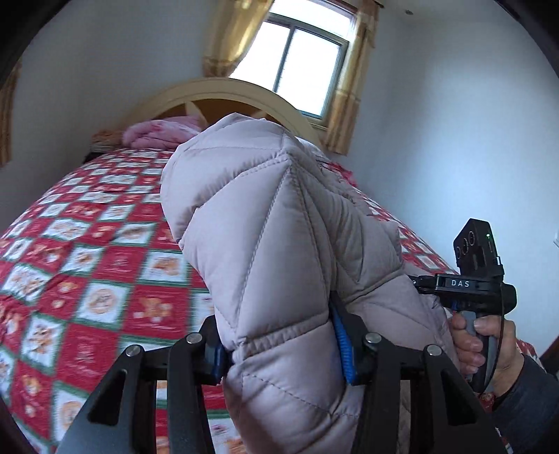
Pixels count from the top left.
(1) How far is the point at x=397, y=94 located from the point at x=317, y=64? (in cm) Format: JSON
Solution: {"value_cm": 88.4}
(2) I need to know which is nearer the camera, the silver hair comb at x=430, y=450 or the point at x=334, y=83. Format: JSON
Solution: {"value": null}
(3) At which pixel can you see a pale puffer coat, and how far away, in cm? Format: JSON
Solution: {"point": [279, 217], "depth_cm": 8.9}
